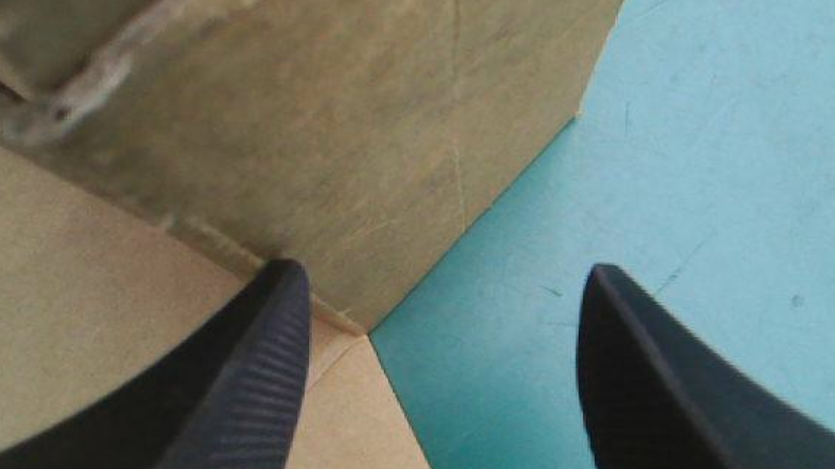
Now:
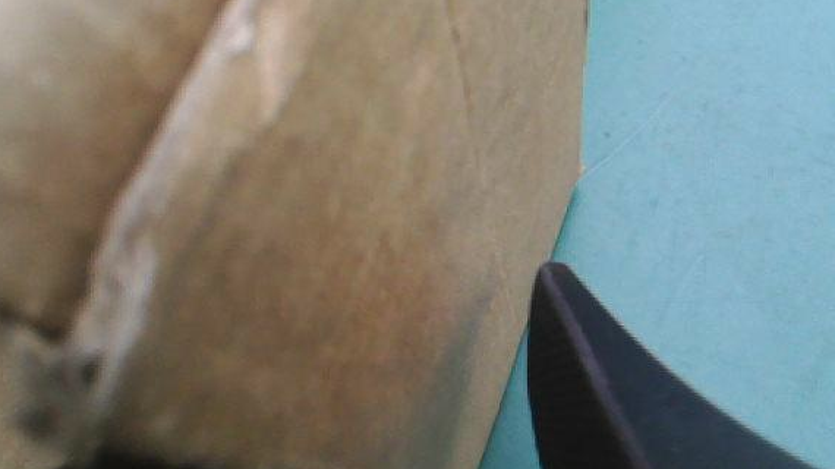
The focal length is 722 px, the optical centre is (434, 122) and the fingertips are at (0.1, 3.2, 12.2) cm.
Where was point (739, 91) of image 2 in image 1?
out of view
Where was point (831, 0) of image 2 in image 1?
out of view
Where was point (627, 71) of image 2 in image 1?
out of view
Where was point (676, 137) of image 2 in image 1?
out of view
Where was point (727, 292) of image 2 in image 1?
[750, 130]
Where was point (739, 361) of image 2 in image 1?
[751, 186]
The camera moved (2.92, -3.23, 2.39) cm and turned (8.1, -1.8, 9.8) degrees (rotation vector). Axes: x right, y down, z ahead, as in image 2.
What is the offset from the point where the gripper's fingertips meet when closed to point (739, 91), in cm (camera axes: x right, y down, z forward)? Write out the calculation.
In image 1: out of view, so can't triangulate
Estimated depth: about 24.7 cm
Right of the camera = (x - centre x) * depth / focal length = (739 - 434) * 24.7 / 722 = 10.4 cm
Down from the camera = (y - centre y) * depth / focal length = (91 - 122) * 24.7 / 722 = -1.1 cm
Offset = (right, down, depth) - fingertips = (10.4, -1.1, 24.7) - (0.1, 3.2, 12.2) = (10.3, -4.3, 12.5) cm
Between the fingers? no
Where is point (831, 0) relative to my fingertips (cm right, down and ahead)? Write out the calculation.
In image 1: out of view, so can't triangulate
Estimated depth: about 26.0 cm
Right of the camera: about 14.1 cm
Down from the camera: about -4.3 cm
Offset = (right, down, depth) - fingertips = (14.1, -4.3, 26.0) - (0.1, 3.2, 12.2) = (14.0, -7.5, 13.8) cm
Between the fingers? no
